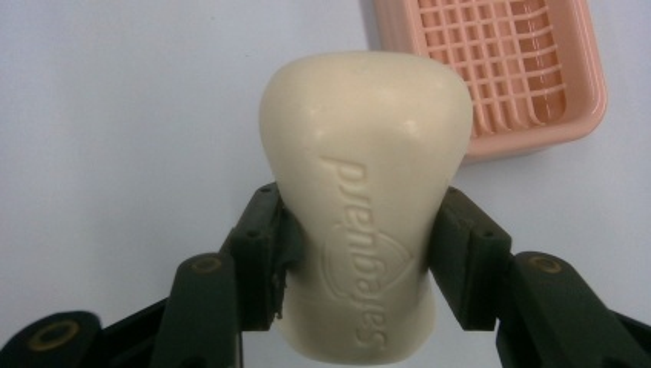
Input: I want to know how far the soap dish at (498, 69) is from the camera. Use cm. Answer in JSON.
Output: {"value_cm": 15.6}
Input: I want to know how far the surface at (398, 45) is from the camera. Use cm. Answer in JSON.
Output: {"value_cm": 15.2}
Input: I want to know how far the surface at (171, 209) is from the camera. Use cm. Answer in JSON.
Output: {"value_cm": 16.0}
